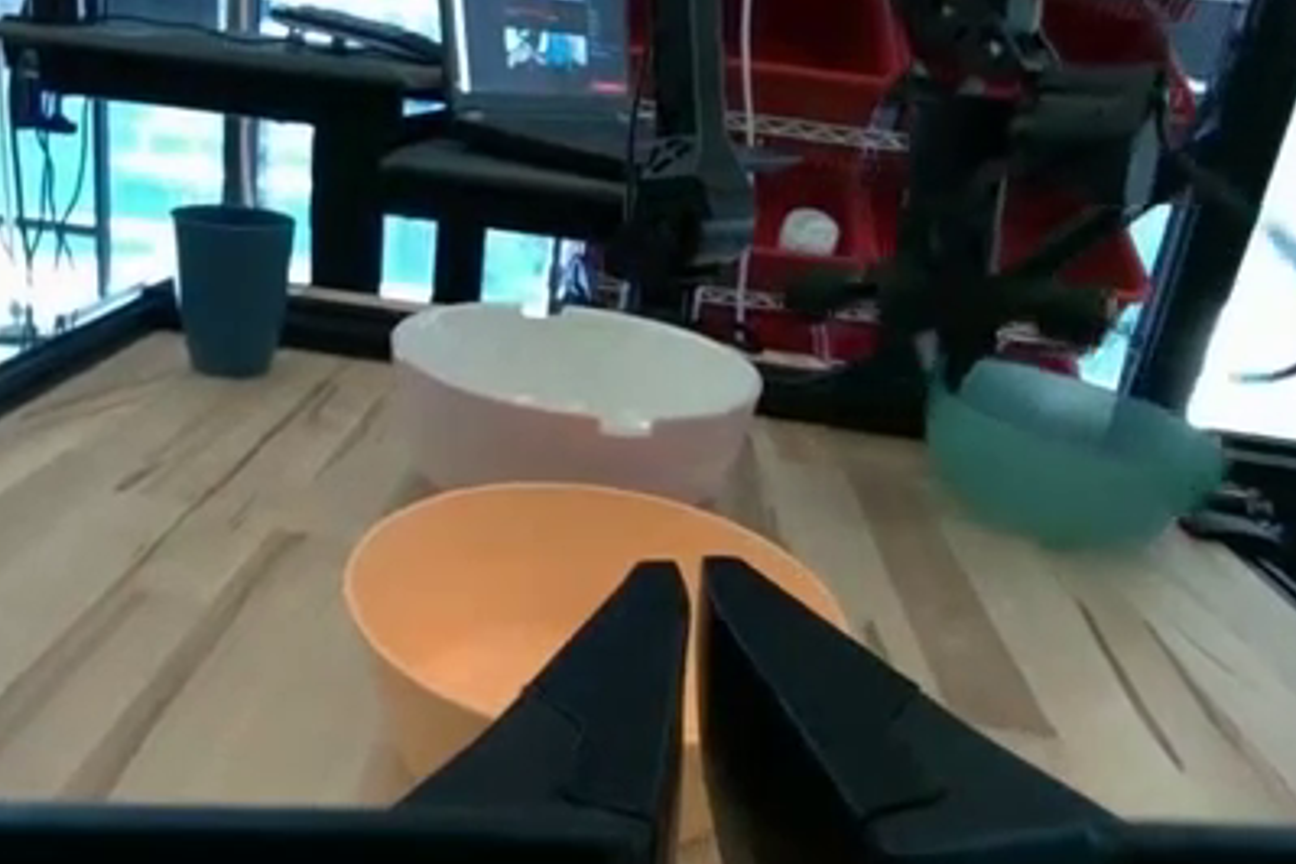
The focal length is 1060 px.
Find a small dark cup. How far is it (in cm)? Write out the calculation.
Pixel: (228, 235)
Edges: (233, 206), (233, 375)
Size in the image = 375 - 206 = 169 px
Real size: about 11.2 cm
Distance from the camera = focal length * real size / size in the image = 1060 * 11.2 / 169 = 70.2 cm
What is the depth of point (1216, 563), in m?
0.632
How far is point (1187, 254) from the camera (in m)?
0.734
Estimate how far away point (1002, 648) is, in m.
0.497
